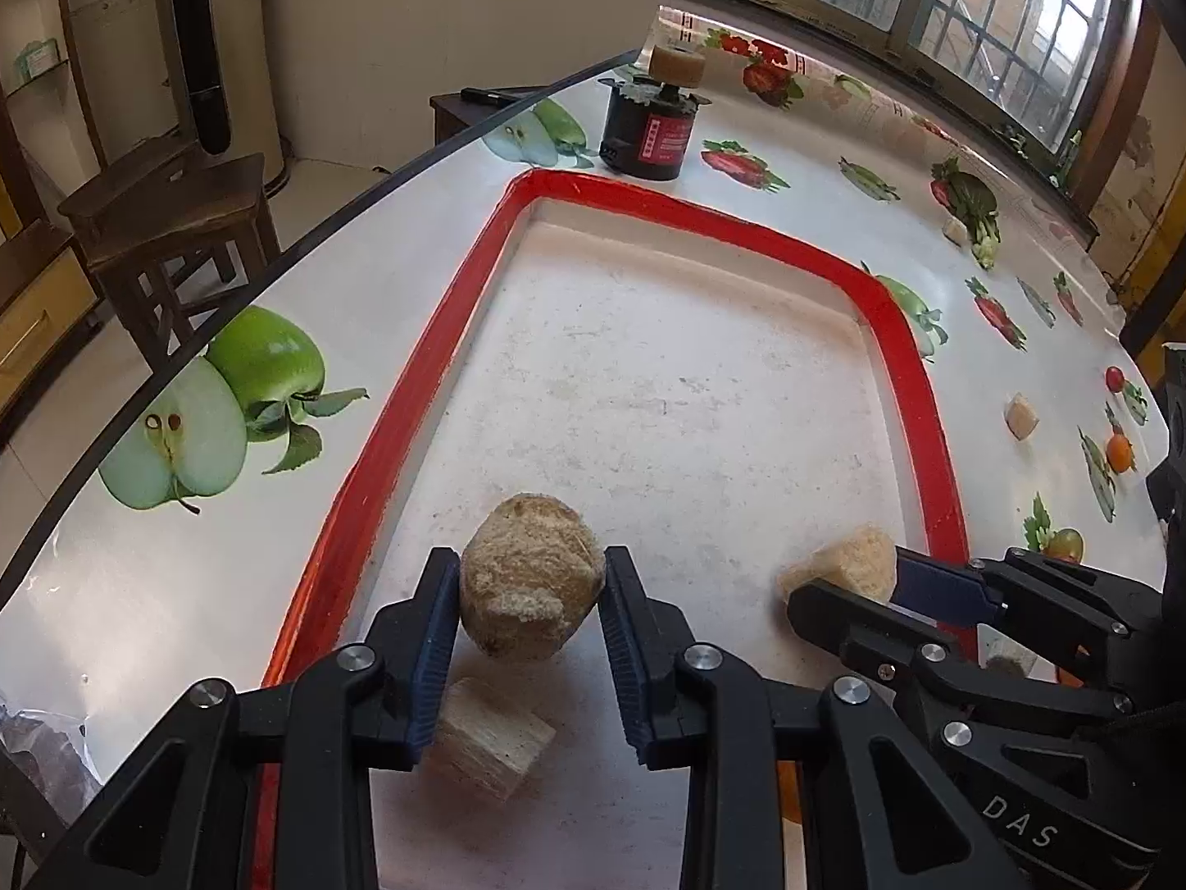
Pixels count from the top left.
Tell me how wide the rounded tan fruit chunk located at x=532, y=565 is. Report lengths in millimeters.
Approximately 30 millimeters.
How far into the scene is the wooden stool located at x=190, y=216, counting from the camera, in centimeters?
The depth is 71.0 centimeters.
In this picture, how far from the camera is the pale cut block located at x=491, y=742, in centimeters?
9.6 centimeters from the camera.
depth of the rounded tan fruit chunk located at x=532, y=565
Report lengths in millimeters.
104 millimeters, roughly.
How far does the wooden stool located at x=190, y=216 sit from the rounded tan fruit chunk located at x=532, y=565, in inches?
The distance is about 37.7 inches.
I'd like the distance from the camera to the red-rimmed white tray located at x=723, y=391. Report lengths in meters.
That's 0.192 meters.
